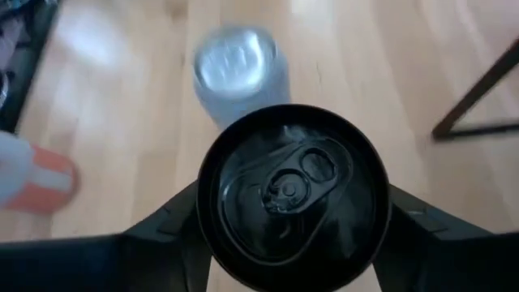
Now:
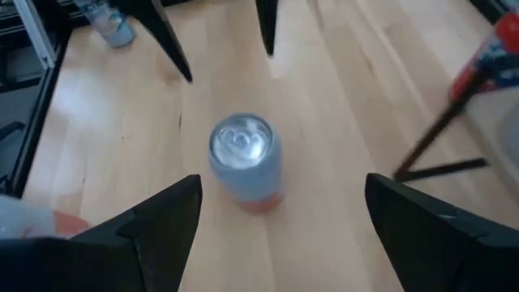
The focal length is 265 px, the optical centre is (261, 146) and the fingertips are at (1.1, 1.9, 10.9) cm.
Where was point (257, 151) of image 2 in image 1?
[253, 69]
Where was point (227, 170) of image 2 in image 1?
[214, 93]
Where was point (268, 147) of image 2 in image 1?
[268, 64]
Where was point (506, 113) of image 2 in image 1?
out of view
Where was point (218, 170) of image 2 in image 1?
[201, 93]
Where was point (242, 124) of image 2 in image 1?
[238, 38]
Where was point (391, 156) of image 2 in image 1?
[431, 111]
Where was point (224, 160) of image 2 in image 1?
[210, 80]
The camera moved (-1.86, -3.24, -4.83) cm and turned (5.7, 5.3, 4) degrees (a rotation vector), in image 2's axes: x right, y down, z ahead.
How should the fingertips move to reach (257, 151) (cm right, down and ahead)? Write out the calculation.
Match in image 1: (253, 69)
Lens distortion: small
Corrected for the turn = (253, 69) rotated by (-5.7, -5.3, -4) degrees = (224, 98)
Parallax in y = 98 - 151 = -53 px
Pixels from centre = 98 - 146 = -48 px
Depth = (focal length × move down - pixels from centre × move ahead) / parallax = (265 × (-3.24) - (-48) × (-4.83)) / (-53) = (-858.6 - 231.84) / (-53) = -1090.44 / (-53) = 20.6 cm
Right of the camera = (x - centre x) × depth / focal length = (257 - 261) × 20.6 / 265 = -0.3 cm
Down from the camera = (y - centre y) × depth / focal length = (151 - 146) × 20.6 / 265 = 0.4 cm
From the fingertips = (right, down, depth) - fingertips = (-0.3, 0.4, 20.6) - (1.1, 1.9, 10.9) = (-1.4, -1.5, 9.7) cm
Would the fingertips close on that exact spot? no
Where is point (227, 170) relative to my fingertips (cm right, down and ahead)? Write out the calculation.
Match in image 1: (214, 93)
Lens distortion: small
Corrected for the turn = (214, 93) rotated by (-5.7, -5.3, -4) degrees = (186, 123)
Parallax in y = 123 - 170 = -47 px
Pixels from centre = 123 - 146 = -23 px
Depth = (focal length × move down - pixels from centre × move ahead) / parallax = (265 × (-3.24) - (-23) × (-4.83)) / (-47) = (-858.6 - 111.09) / (-47) = -969.69 / (-47) = 20.6 cm
Right of the camera = (x - centre x) × depth / focal length = (227 - 261) × 20.6 / 265 = -2.6 cm
Down from the camera = (y - centre y) × depth / focal length = (170 - 146) × 20.6 / 265 = 1.9 cm
From the fingertips = (right, down, depth) - fingertips = (-2.6, 1.9, 20.6) - (1.1, 1.9, 10.9) = (-3.7, 0.0, 9.7) cm
Would the fingertips close on that exact spot? no
